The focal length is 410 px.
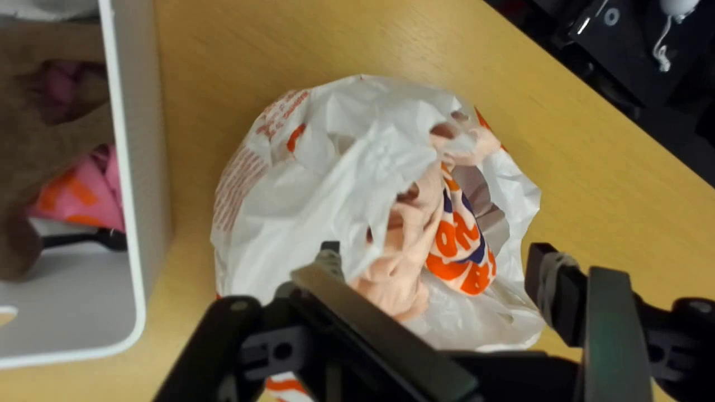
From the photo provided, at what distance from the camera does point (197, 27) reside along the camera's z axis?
0.363m

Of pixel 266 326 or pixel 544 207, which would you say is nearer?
pixel 266 326

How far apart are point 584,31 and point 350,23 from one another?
10.71 inches

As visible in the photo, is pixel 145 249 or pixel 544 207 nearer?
pixel 145 249

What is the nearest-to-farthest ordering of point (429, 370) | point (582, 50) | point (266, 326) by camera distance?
point (429, 370) → point (266, 326) → point (582, 50)

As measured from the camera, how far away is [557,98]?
0.461 m

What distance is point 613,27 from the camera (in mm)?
476

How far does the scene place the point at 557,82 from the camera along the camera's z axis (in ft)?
1.496

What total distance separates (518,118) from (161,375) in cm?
48.3

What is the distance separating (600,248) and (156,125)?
0.532 meters

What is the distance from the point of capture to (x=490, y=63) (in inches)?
17.02

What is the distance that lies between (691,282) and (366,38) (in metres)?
0.575

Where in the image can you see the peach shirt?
[399, 268]

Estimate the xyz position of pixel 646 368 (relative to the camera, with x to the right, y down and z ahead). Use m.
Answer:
(0.058, 0.033, 0.083)

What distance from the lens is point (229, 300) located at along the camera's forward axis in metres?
0.109

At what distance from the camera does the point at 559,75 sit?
1.491 ft

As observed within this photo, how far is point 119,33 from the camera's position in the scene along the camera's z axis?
21.6cm

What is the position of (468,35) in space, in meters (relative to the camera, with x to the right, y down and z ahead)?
(0.112, -0.171, 0.419)
